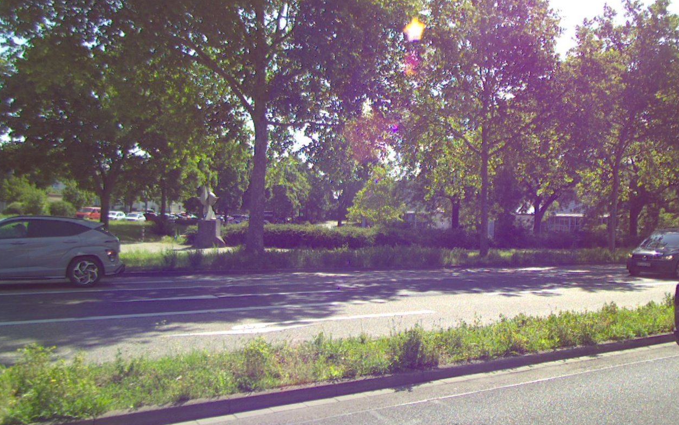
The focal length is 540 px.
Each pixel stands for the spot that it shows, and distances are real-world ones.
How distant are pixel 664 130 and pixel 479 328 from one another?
84.2ft

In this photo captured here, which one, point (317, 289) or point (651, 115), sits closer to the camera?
point (317, 289)

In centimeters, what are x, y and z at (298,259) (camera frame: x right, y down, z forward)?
(-141, 155, 1845)

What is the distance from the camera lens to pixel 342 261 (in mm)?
19275

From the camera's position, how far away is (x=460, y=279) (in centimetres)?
1518

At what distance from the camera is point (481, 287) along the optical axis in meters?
13.2

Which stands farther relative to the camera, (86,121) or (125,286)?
(86,121)

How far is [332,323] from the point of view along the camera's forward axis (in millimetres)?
8068

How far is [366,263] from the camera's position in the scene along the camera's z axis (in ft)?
64.2

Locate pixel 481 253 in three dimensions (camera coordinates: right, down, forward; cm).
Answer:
(681, 187, 2545)

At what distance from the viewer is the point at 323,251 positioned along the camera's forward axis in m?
19.2

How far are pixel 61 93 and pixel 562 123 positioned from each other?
1059 inches

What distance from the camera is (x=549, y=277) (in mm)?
16304

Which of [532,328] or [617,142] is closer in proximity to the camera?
[532,328]

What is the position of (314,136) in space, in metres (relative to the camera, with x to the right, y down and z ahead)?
(-1.12, -3.27, 24.41)

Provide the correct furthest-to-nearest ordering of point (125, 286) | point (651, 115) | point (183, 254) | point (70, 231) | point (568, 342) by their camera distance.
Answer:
point (651, 115) → point (183, 254) → point (70, 231) → point (125, 286) → point (568, 342)

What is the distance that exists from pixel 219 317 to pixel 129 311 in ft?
5.09

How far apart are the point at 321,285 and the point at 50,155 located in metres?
25.3

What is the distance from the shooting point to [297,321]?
8181 mm

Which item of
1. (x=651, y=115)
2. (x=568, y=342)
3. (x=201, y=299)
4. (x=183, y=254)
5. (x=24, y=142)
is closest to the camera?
(x=568, y=342)

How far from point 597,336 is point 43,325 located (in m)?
7.36

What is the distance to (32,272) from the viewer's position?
11778 mm

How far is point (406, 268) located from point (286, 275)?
16.3 feet
